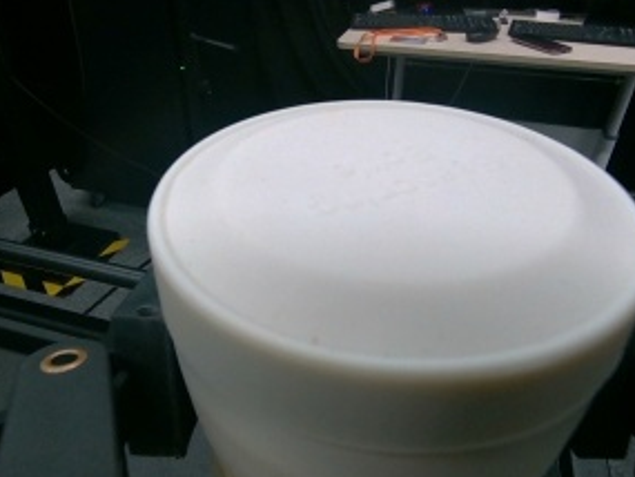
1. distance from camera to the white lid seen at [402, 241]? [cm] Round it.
I'd say 6 cm.
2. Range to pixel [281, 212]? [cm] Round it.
Around 7 cm.
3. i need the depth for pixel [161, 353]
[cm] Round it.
That's 8 cm.
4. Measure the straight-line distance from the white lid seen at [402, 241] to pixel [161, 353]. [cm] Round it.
Straight line: 4 cm.
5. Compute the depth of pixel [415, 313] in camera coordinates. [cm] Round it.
Depth: 5 cm.
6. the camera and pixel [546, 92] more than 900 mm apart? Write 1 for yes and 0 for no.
1
